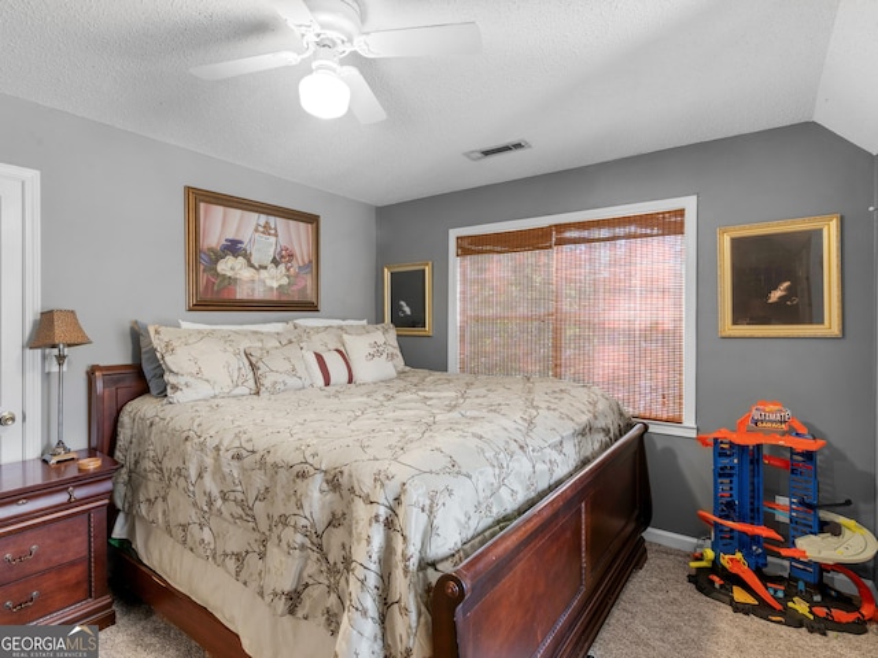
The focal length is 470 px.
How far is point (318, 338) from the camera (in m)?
3.229
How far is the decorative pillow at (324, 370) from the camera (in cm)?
297.3
